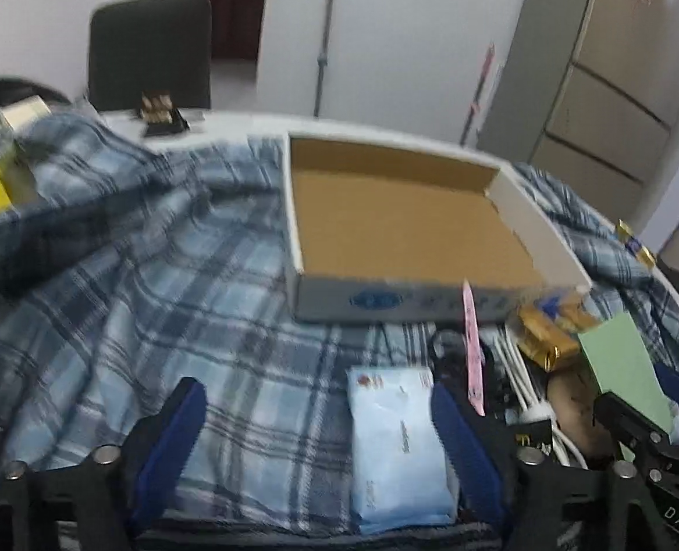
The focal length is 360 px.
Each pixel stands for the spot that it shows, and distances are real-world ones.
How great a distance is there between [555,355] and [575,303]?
0.280 feet

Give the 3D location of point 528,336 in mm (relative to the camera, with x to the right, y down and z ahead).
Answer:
(131, 41, 220)

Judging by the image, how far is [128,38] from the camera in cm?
67.6

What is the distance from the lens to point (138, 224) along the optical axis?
213mm

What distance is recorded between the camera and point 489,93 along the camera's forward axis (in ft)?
4.137

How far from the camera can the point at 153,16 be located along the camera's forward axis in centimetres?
66.4

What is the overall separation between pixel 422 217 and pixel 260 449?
24.6cm

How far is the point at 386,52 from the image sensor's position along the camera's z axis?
1177 millimetres

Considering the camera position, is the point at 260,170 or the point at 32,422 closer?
the point at 32,422

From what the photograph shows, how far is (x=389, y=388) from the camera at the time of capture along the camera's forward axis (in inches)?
6.35

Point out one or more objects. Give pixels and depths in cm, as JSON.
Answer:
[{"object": "tissue pack", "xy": [397, 453], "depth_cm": 13.7}]

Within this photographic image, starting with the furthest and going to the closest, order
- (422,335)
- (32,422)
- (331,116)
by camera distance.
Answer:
1. (331,116)
2. (422,335)
3. (32,422)

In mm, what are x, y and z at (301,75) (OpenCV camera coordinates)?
(-141, -789, 1248)

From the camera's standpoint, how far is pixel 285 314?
0.716 ft

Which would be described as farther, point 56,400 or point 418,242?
point 418,242

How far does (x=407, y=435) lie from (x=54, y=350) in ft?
0.609

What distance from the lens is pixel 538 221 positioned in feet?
1.018

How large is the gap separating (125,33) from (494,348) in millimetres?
1058
